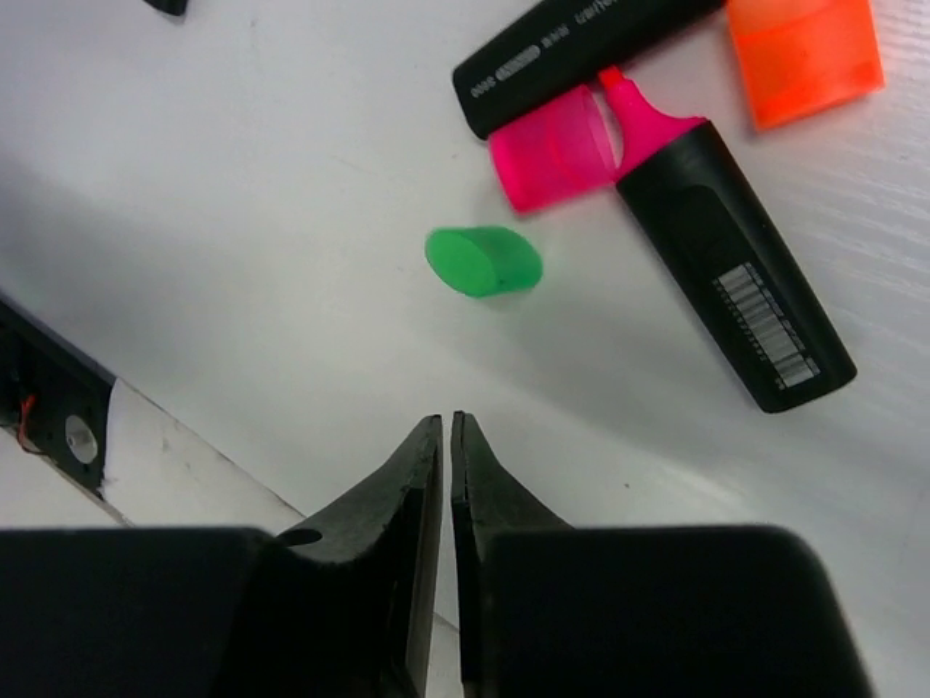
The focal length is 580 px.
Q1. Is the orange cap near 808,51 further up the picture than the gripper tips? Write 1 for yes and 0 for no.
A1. 1.

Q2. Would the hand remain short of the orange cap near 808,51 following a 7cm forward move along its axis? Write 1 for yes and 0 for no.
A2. 0

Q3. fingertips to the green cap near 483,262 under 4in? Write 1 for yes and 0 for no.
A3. 1

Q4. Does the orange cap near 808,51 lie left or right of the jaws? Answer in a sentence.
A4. To bring the tool in line with the orange cap near 808,51, nudge it right.

